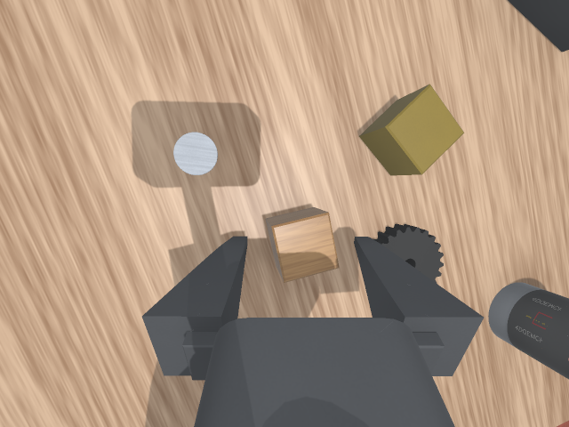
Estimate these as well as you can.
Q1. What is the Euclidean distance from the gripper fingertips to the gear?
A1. About 7.5 centimeters

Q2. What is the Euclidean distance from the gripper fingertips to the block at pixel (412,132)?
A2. About 8.3 centimeters

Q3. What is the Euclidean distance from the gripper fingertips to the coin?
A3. About 7.7 centimeters

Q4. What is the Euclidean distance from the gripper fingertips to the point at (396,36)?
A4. About 13.9 centimeters

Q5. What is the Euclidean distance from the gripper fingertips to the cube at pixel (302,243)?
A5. About 1.5 centimeters

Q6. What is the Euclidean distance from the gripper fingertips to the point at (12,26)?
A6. About 18.3 centimeters

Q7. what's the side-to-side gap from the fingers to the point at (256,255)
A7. Left 2.7 centimeters

